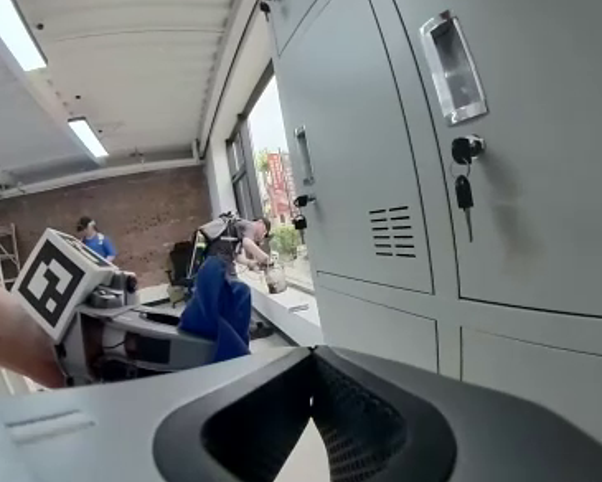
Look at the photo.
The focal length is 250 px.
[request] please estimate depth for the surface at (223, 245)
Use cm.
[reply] 228.7 cm
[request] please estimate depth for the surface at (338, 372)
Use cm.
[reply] 8.7 cm
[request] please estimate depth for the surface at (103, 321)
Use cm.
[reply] 16.2 cm
